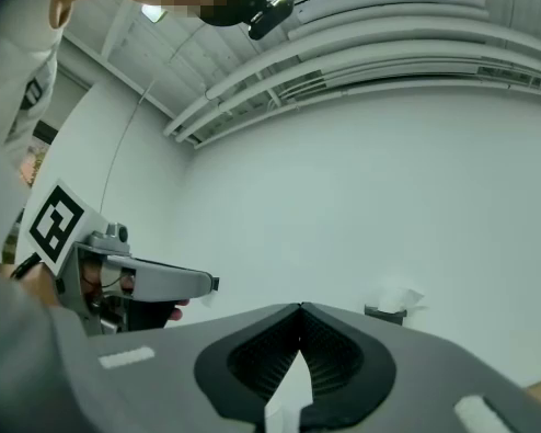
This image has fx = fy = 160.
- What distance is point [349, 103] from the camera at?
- approx. 1032 mm
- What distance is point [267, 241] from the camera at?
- approx. 992 mm
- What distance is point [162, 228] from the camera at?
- approx. 1821 mm
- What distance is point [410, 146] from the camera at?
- approx. 683 mm
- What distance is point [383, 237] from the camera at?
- approx. 635 mm
